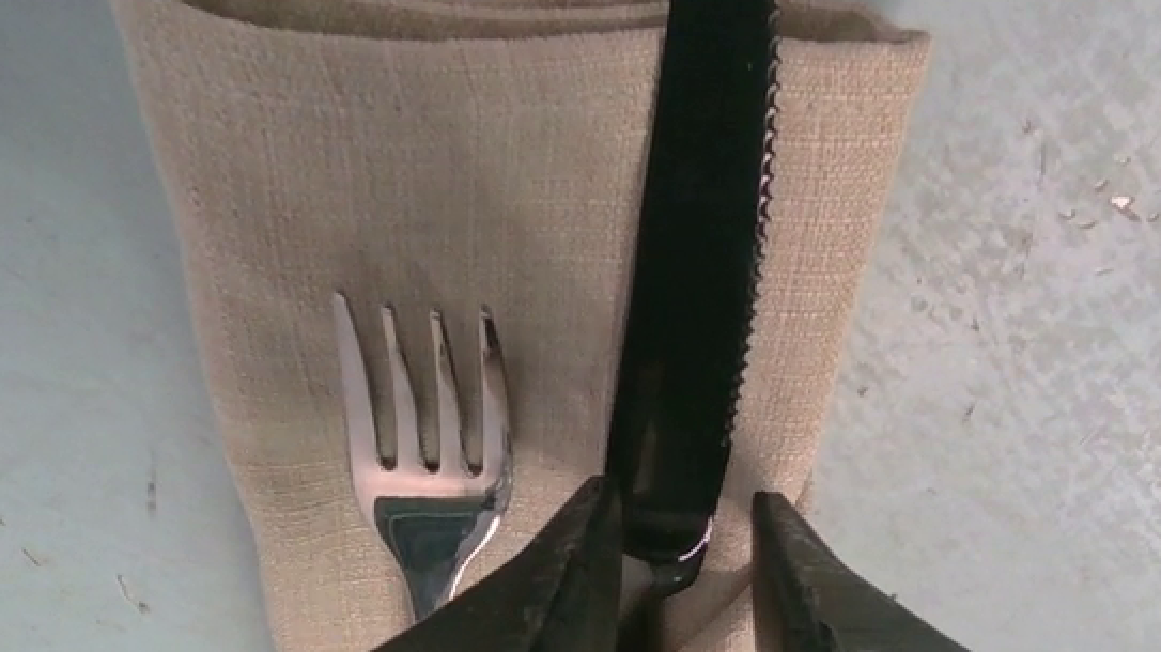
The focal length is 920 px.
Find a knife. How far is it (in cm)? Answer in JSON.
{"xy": [704, 206], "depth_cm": 12.1}
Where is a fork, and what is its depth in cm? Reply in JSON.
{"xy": [428, 488], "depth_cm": 15.3}
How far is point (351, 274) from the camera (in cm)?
12.5
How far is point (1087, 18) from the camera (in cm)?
12.7
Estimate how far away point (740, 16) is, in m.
0.111
